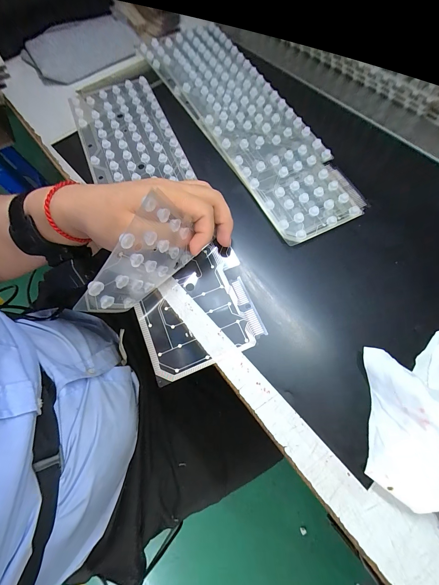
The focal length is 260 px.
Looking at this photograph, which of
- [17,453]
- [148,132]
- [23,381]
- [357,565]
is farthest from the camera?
[357,565]

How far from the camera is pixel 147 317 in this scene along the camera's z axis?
239 mm

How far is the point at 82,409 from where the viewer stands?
28.1cm

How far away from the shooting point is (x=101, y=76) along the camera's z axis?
14.03 inches

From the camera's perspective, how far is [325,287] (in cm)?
38.3

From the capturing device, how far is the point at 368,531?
18.2 centimetres

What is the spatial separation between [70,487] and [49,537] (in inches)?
1.92

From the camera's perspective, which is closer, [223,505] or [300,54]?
[300,54]

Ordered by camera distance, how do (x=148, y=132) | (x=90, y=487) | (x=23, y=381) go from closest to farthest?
(x=23, y=381)
(x=90, y=487)
(x=148, y=132)

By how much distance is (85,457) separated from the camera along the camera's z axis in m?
0.27

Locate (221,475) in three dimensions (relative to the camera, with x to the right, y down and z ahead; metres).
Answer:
(0.003, 0.278, 0.390)

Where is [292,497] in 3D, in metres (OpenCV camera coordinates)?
(0.259, 0.734, 0.916)

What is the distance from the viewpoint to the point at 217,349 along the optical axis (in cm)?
23.0

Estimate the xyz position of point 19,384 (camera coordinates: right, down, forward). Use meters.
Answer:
(-0.181, 0.083, 0.232)

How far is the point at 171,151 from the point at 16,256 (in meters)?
0.21

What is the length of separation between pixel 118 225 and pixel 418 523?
315 millimetres

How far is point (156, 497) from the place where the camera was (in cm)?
35.9

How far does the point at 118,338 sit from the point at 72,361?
3.83 inches

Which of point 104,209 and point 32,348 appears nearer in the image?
point 104,209

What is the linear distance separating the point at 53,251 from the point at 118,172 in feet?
0.39

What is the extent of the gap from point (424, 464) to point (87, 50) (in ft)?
2.00

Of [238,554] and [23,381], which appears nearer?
[23,381]

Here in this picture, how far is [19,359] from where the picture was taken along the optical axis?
9.93 inches
